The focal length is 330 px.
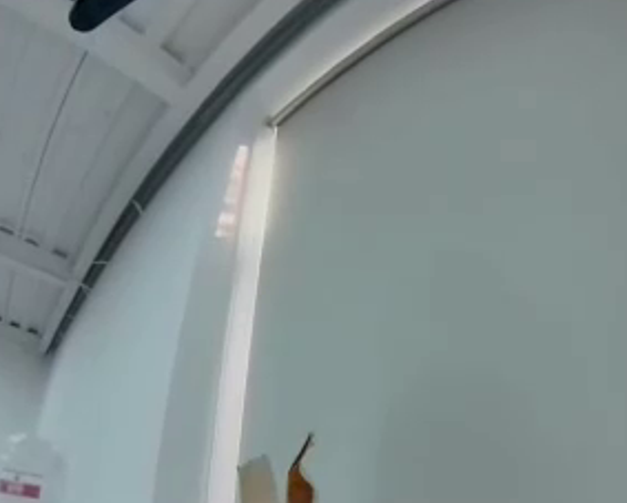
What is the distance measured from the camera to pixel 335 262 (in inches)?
29.05

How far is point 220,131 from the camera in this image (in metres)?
1.491

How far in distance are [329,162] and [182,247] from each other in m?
0.498

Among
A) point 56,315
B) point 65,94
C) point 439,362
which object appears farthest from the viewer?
point 56,315

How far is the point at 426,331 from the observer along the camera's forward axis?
1.621ft

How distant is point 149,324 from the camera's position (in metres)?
0.863

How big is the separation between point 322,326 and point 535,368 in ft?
1.286

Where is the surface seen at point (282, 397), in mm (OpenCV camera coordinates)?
(-60, 284, 612)

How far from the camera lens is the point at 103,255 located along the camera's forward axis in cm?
237.3

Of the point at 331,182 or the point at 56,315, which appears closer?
the point at 331,182

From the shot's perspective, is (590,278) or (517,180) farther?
(517,180)

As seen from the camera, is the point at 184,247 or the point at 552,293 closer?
the point at 552,293

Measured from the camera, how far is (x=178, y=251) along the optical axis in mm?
1009

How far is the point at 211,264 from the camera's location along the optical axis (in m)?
0.855

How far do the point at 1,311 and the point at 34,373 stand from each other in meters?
0.917

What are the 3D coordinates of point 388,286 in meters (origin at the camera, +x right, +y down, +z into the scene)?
(0.135, 0.060, 0.599)

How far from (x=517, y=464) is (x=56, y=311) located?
12.805 feet

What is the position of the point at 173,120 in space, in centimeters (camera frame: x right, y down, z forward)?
(-68.2, -68.8, 166.1)

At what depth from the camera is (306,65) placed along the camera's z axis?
54.67 inches

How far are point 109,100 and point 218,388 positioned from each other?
185.6 cm

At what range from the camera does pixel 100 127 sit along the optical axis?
1858 millimetres

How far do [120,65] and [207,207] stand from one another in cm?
103.0

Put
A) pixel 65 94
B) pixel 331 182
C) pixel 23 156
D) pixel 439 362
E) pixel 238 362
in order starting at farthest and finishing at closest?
pixel 23 156
pixel 65 94
pixel 331 182
pixel 238 362
pixel 439 362
